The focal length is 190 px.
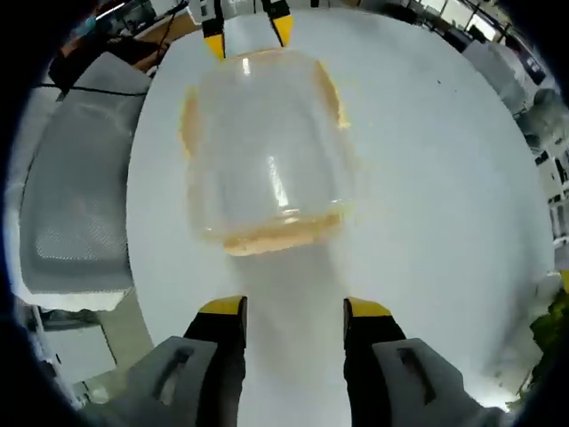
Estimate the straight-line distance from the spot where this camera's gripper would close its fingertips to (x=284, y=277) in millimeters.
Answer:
38

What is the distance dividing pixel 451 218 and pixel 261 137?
24.4 centimetres

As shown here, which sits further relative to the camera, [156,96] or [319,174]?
[156,96]

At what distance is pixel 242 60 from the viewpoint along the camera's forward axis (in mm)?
231

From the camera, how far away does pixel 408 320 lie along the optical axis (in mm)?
146

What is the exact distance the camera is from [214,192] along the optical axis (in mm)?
180

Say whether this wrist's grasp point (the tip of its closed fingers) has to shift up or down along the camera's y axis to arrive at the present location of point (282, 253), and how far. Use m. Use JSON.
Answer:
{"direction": "up", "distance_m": 0.022}

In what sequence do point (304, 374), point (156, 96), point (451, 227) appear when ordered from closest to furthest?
point (304, 374) < point (451, 227) < point (156, 96)

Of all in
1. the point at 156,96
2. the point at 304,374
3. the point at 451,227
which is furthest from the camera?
the point at 156,96

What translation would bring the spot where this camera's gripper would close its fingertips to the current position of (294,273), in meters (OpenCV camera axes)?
(-0.008, -0.005, 0.034)

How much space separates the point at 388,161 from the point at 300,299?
170mm

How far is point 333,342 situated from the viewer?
0.478ft

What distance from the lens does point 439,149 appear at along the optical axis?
0.618 feet

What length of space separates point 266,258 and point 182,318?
0.381 ft

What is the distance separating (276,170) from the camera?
0.183m

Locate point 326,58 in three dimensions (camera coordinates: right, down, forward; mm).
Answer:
(59, -265, 229)

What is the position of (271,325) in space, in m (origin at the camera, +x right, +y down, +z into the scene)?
(-0.018, 0.100, 0.152)

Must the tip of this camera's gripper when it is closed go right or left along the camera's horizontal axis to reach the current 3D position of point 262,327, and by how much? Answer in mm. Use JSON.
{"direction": "left", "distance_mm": 38}

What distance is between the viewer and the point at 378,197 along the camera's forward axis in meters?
0.175

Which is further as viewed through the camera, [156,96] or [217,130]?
[156,96]

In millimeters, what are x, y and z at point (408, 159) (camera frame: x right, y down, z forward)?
(138, -67, 184)

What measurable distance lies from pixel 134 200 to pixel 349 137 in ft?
0.916

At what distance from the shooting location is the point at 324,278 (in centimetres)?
16.0

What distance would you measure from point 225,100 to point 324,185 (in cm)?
17.8

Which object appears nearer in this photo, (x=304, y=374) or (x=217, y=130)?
(x=304, y=374)

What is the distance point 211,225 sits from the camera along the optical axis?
173 millimetres

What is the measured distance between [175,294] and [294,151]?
0.197m
